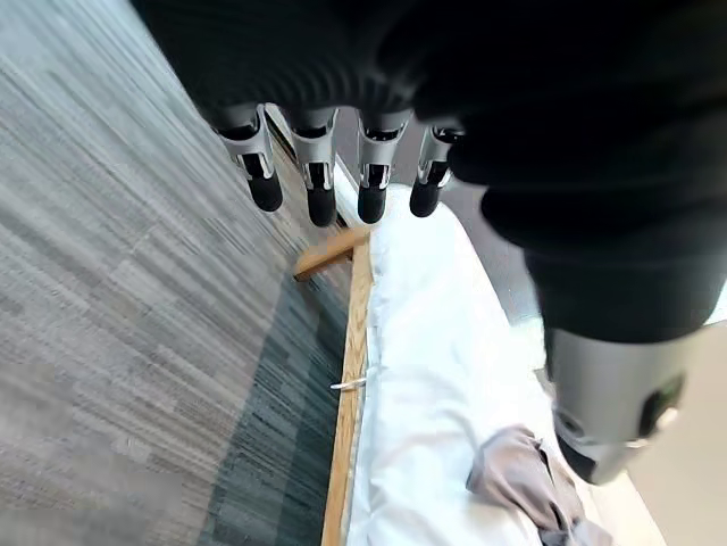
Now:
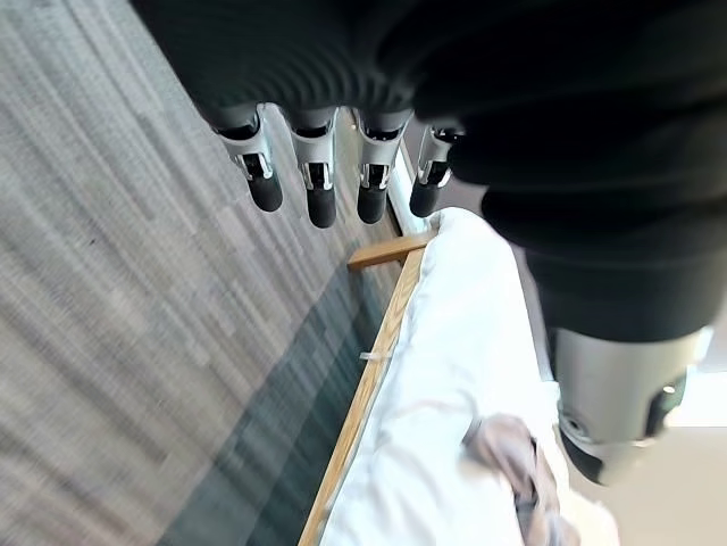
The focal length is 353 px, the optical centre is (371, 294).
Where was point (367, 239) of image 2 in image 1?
[310, 242]
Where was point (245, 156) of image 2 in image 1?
on the gripper
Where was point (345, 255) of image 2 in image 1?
[288, 265]
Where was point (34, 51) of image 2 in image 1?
out of view
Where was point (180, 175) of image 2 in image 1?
[45, 241]
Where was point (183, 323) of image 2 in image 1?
[103, 423]
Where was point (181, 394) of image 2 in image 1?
[126, 507]
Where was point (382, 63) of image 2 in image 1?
on the gripper
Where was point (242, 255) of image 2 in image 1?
[160, 310]
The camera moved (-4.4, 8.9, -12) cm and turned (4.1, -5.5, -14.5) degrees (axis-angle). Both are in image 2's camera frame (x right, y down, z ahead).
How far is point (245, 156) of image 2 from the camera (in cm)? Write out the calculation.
Match in image 1: it moves with the camera, so can't triangulate
Depth by eye: about 13.4 cm
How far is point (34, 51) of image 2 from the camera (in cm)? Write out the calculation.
Match in image 1: out of view, so can't triangulate
Depth by eye: about 58.8 cm
